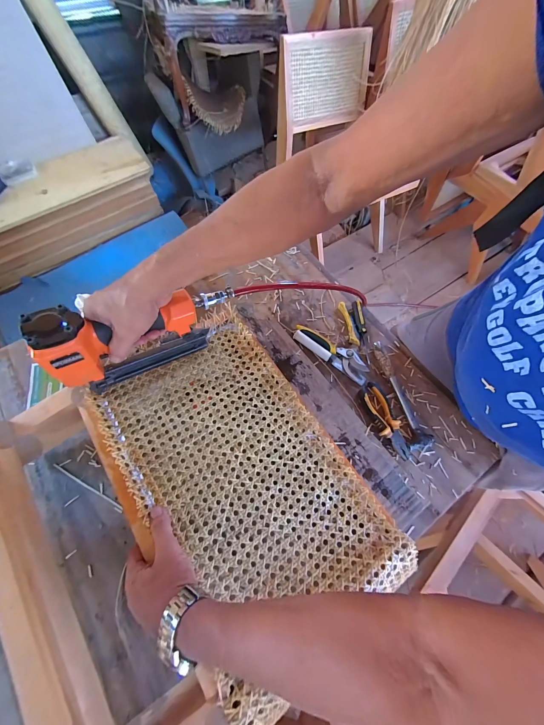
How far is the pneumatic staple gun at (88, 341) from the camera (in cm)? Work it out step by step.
Opposite edges: (29, 352), (209, 330)
Real size across the line of sight: about 26.1 cm
Size in the image = sqrt((209 - 29)^2 + (352 - 330)^2) = 181 px
Focal length: about 270 px
Distance from the camera = focal length * real size / size in the image = 270 * 26.1 / 181 = 38.9 cm
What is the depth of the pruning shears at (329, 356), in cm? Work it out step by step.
Opposite edges: (295, 330), (369, 381)
Real size across the line of sight: about 20.4 cm
Size in the image = sqrt((369 - 295)^2 + (381 - 330)^2) = 90 px
Distance from the camera = focal length * real size / size in the image = 270 * 20.4 / 90 = 61.2 cm
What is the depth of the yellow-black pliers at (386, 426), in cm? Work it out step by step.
Opposite edges: (364, 388), (408, 458)
Real size across the line of sight: about 17.1 cm
Size in the image = sqrt((408 - 364)^2 + (458 - 388)^2) = 83 px
Distance from the camera = focal length * real size / size in the image = 270 * 17.1 / 83 = 55.6 cm
